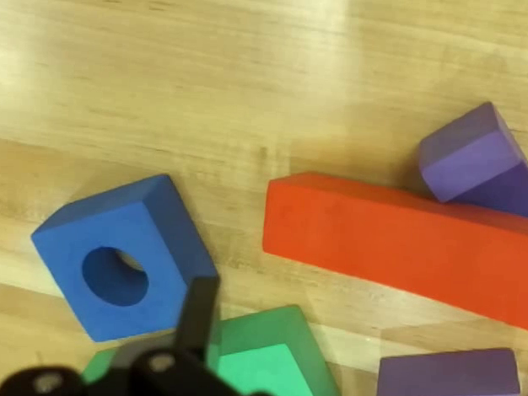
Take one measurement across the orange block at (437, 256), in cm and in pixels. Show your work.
Real span: about 4.1 cm
Opposite edges: (427, 297), (451, 205)
Apparent span = sqrt((451 - 427)^2 + (297 - 205)^2) = 95 px
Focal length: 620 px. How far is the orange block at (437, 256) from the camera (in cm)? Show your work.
Depth = focal length * real span / apparent span = 620 * 4.1 / 95 = 26.8 cm
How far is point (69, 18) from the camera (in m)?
0.31
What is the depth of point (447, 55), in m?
0.28
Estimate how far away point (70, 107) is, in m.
0.33
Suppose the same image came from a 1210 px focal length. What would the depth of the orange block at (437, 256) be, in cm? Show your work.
Depth = focal length * real span / apparent span = 1210 * 4.1 / 95 = 52.2 cm
